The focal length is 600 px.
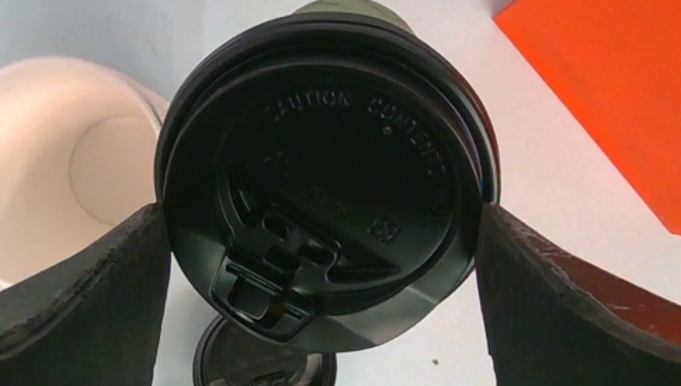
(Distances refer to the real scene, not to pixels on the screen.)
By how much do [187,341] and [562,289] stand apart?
36.8 centimetres

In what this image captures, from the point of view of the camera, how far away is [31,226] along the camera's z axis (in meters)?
0.243

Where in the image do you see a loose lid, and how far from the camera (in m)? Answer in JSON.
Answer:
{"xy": [267, 383], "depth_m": 0.411}

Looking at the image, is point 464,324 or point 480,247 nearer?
point 480,247

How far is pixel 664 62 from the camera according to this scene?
0.998 ft

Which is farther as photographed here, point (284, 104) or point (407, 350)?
point (407, 350)

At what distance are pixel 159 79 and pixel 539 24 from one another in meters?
0.256

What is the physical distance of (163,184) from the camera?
14.4 centimetres

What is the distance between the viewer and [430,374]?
17.46 inches

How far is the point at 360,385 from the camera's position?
0.439 m

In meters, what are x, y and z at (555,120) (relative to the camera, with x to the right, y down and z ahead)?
(0.157, -0.054, 0.440)

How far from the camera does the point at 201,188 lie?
0.142 m

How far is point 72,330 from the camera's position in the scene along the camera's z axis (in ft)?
0.288

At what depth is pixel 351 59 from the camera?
128 mm

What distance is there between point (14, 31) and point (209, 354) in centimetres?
25.5

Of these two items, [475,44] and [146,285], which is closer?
[146,285]

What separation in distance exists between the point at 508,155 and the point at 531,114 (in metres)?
0.034

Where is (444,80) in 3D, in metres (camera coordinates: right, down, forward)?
(0.023, -0.025, 0.131)
